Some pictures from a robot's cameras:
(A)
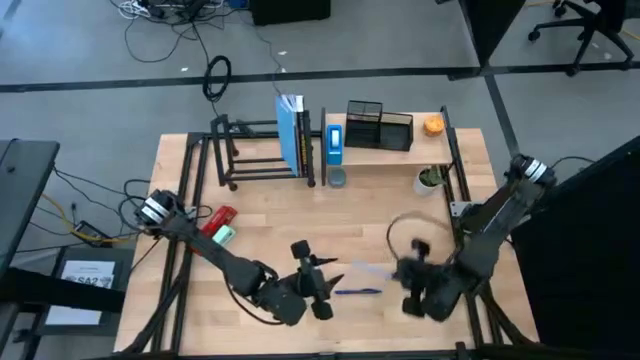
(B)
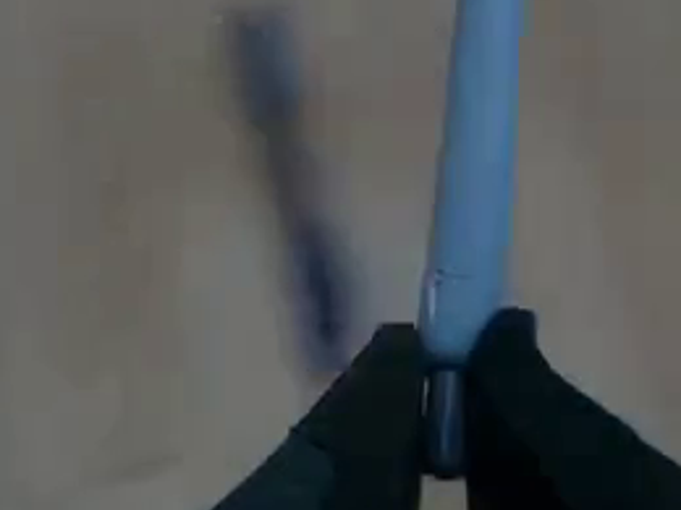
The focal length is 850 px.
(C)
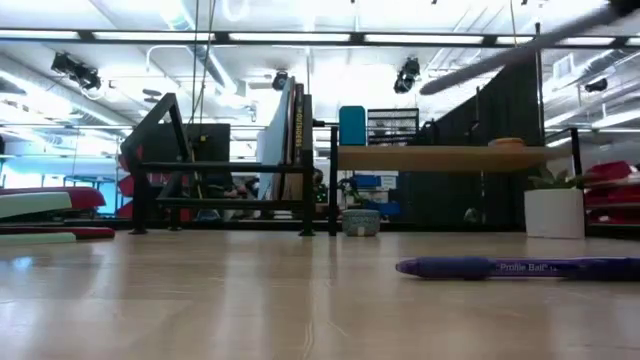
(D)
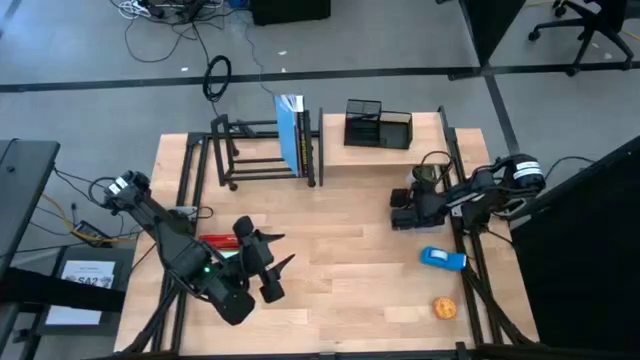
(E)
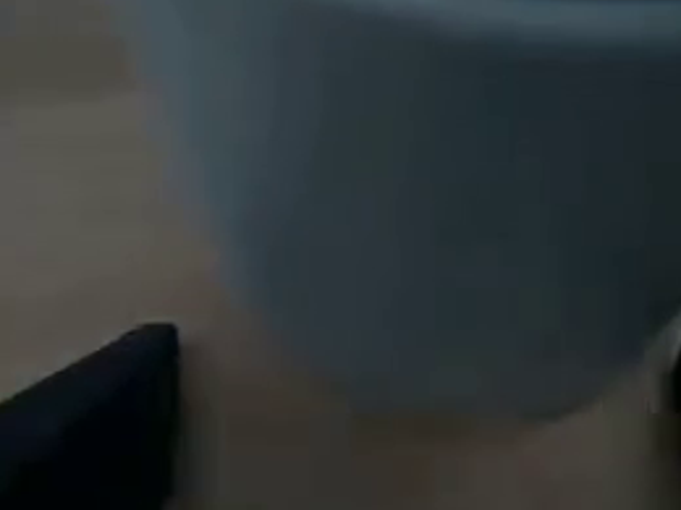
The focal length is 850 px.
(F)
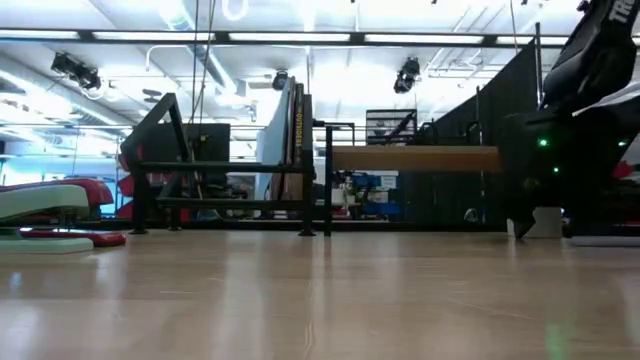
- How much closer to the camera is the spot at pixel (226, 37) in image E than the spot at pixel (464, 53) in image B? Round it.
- 0.06 metres
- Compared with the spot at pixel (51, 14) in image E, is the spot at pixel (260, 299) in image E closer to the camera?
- yes
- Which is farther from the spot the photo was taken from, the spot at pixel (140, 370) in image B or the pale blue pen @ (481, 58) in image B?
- the spot at pixel (140, 370) in image B
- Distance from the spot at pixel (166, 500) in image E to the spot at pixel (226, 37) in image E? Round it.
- about 0.06 metres
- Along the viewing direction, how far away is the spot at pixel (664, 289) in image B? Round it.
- about 0.27 metres
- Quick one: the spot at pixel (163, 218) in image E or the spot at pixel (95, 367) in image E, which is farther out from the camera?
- the spot at pixel (163, 218) in image E
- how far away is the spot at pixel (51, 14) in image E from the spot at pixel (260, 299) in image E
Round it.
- about 0.07 metres
